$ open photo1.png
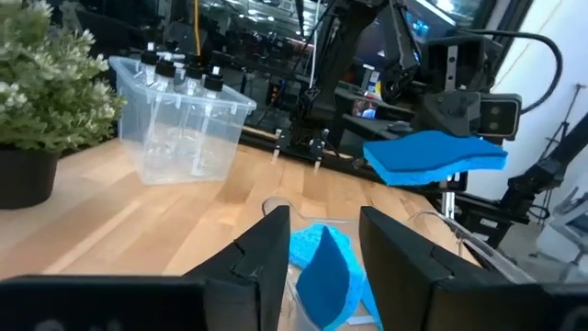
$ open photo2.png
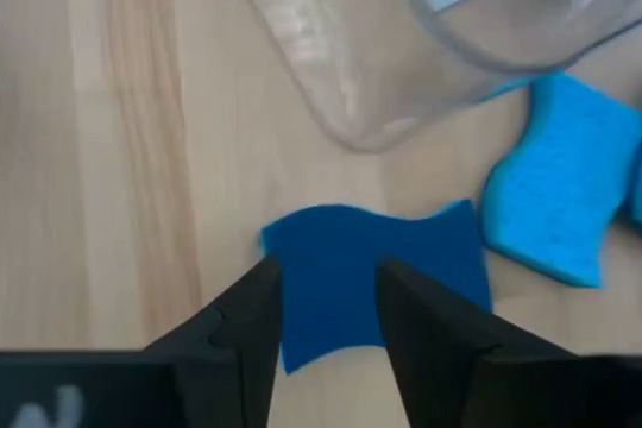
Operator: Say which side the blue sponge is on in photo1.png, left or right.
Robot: right
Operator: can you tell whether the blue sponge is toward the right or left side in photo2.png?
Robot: right
